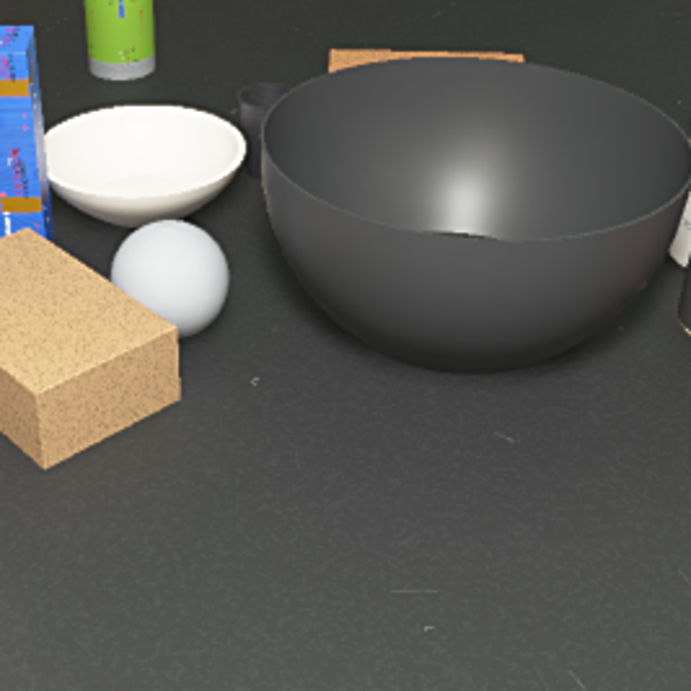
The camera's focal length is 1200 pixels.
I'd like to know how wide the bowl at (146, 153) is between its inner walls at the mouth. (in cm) 14 cm
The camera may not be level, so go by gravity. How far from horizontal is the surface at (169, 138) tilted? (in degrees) 51°
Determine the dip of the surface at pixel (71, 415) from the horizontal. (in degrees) 90°
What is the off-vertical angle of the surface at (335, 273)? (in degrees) 13°
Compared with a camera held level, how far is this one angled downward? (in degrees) 35°
